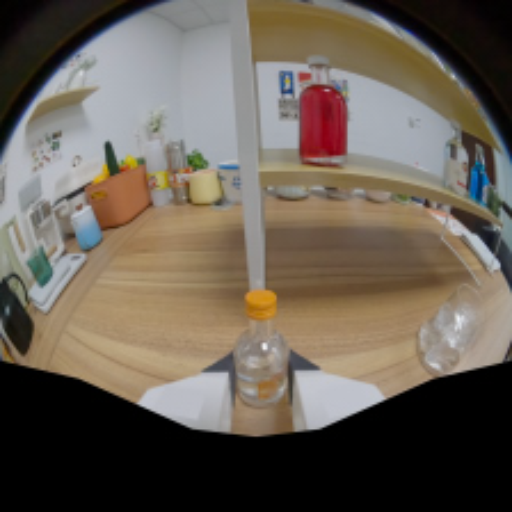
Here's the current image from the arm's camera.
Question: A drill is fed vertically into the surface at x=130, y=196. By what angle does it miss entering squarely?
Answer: Approximately 81 deg.

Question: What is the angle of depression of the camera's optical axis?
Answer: Approximately 35 deg.

